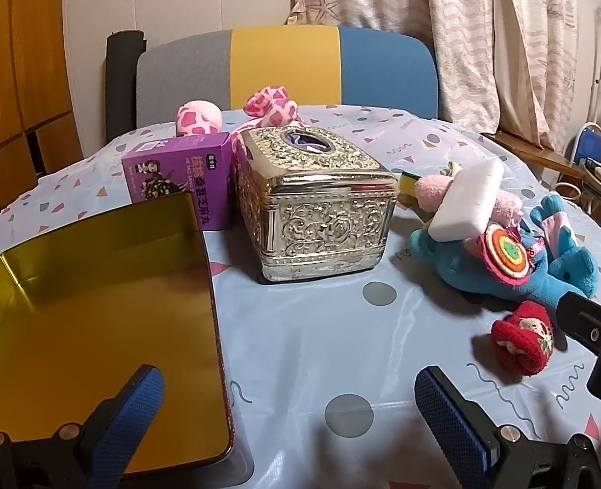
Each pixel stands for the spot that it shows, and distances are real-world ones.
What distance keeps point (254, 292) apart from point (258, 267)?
0.04m

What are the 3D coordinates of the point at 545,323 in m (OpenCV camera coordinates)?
(0.213, 0.059, 0.191)

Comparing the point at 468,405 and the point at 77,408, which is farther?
the point at 77,408

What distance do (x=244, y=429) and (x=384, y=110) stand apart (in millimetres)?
875

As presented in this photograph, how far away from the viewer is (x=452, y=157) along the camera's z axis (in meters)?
0.58

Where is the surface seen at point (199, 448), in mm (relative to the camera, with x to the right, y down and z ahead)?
(-60, 120, 142)

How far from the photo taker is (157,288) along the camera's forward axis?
260 millimetres

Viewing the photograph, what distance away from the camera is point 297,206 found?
0.23 m

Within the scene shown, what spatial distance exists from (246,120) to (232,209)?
0.48m

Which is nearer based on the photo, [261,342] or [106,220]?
[261,342]

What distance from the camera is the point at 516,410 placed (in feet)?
0.52

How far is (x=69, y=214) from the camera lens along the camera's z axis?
1.342 feet

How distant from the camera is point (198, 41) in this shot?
88.4 cm

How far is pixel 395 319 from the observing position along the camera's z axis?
23.8 centimetres

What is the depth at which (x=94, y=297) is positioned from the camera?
247 mm

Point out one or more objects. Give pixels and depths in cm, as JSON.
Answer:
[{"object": "purple carton", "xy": [184, 179], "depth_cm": 30.4}, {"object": "silver embossed tissue box", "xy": [316, 206], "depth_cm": 23.1}]

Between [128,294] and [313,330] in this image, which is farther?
[128,294]

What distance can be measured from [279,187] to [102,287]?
0.21 metres
